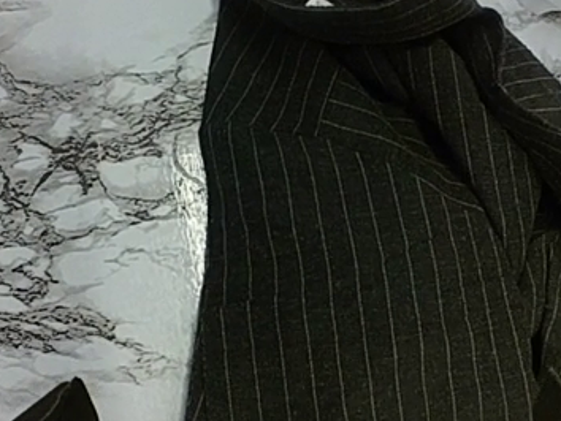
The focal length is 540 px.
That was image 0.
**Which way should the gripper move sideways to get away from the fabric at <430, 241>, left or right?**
left

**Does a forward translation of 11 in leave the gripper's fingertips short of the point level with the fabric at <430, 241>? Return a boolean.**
false

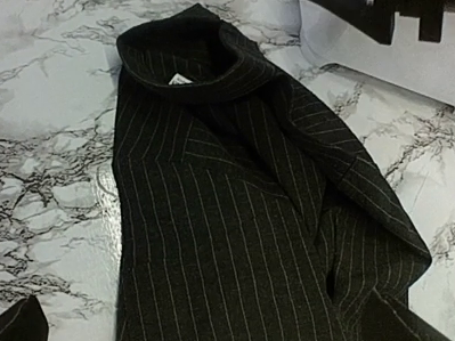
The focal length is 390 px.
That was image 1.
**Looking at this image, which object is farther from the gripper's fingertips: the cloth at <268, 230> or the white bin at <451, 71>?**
the white bin

